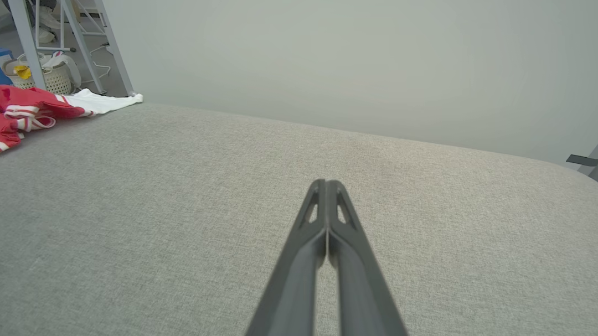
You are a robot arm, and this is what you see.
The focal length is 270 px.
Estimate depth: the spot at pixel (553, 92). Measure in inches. 17.5 in.
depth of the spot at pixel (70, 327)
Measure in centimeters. 19.3 cm.
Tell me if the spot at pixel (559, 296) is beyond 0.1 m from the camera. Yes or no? Yes.
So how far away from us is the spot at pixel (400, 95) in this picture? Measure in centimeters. 53.4 cm.
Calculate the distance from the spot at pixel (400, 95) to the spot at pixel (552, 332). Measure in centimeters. 43.8 cm.
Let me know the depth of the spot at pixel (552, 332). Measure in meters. 0.193 m.
